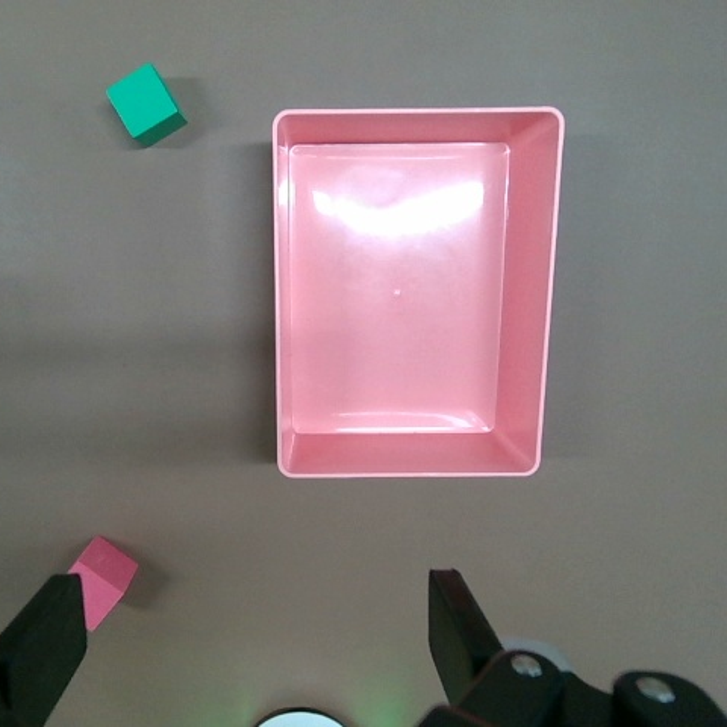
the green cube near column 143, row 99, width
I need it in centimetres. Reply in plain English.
The real width of the green cube near column 143, row 99 is roughly 4.9 centimetres.

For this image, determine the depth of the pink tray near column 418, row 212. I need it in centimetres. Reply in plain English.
Relative to the camera, the pink tray near column 418, row 212 sits at a depth of 58.8 centimetres.

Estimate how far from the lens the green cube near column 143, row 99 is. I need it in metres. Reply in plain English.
From the lens, the green cube near column 143, row 99 is about 0.525 metres away.

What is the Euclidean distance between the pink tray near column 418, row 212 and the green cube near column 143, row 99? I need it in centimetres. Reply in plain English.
The estimated distance from the green cube near column 143, row 99 to the pink tray near column 418, row 212 is 28.2 centimetres.

